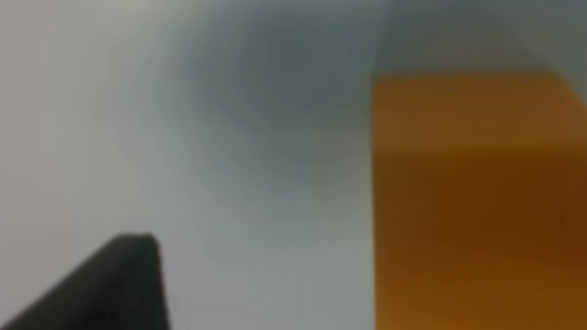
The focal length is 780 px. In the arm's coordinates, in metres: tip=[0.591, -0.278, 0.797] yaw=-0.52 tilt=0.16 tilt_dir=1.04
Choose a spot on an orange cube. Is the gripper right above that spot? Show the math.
Orange cube: pixel (489, 211)
Spot straight below the gripper: (403, 238)
Error right in the image ~ 0.015 m
Error up in the image ~ 0.005 m
Image right, in the arm's axes = (cos(yaw), sin(yaw)) = (cos(-0.52), sin(-0.52)) = (0.868, -0.497)
Image up, in the arm's axes = (-sin(yaw), cos(yaw)) = (0.497, 0.868)
Move = error right * image right + error up * image up = 0.015 * (0.868, -0.497) + 0.005 * (0.497, 0.868) = (0.016, -0.003) m
New position = tip + move = (0.591, -0.278) + (0.016, -0.003) = (0.607, -0.281) m
Distance to move = sqrt(0.016**2 + (-0.003)**2) = 0.016 m
Lined up (within 0.02 m)? 0.016 < 0.02, so yes
